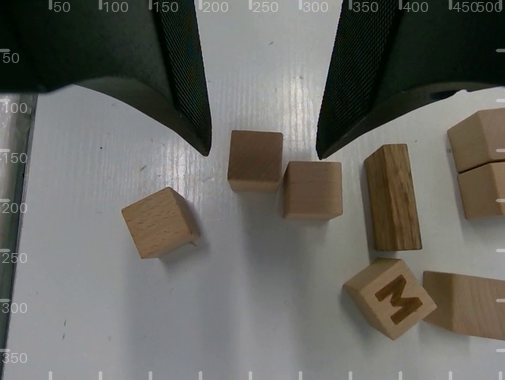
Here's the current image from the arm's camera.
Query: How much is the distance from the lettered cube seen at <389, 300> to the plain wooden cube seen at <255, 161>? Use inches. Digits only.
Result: 4.0
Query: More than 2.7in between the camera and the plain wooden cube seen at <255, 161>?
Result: Yep.
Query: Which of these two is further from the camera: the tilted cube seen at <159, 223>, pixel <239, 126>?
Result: pixel <239, 126>
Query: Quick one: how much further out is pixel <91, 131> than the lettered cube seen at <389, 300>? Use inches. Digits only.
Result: 2.0
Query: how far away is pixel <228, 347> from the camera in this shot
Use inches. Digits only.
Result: 7.1
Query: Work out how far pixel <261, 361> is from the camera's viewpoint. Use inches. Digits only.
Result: 7.1
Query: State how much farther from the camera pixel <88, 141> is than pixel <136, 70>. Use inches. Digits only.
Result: 6.1
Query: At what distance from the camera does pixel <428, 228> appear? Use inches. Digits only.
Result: 7.7
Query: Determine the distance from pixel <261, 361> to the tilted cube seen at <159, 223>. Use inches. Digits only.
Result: 3.9
